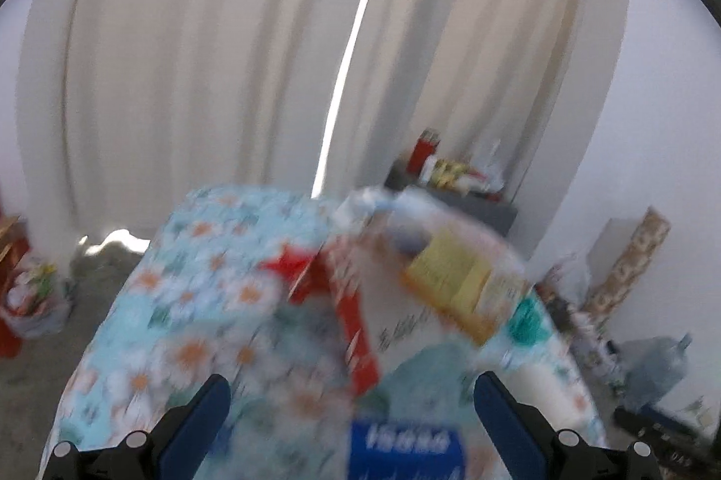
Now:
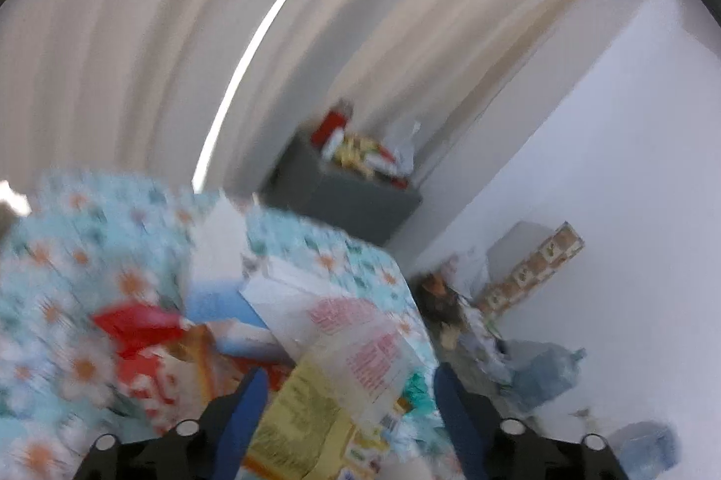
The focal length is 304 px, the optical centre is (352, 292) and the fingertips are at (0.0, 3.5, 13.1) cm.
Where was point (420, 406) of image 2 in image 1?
[539, 337]
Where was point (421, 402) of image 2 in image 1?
[540, 336]
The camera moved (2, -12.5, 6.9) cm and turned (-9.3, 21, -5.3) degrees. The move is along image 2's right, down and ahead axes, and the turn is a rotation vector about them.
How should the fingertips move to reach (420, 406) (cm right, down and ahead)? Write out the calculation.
Match in image 1: (539, 337)
Lens distortion: noticeable, but triangulation still works here
Without the rotation = (539, 337) rotated by (9.3, -21, 5.3) degrees = (406, 294)
Disparity in y = 294 - 406 = -112 px
Pixels from centre = 294 - 292 = 2 px
Depth = (focal length · move down - pixels from centre · move ahead) / disparity = (304 · (-12.5) - 2 · 6.9) / (-112) = (-3800 - 13.8) / (-112) = -3813.8 / (-112) = 34.1 cm
Right of the camera ≈ 8.1 cm
Down from the camera ≈ 13.6 cm
From the fingertips = (right, down, depth) - fingertips = (8.1, 13.6, 34.1) - (0.0, 3.5, 13.1) = (8.1, 10.1, 21.0) cm
Between the fingers? no
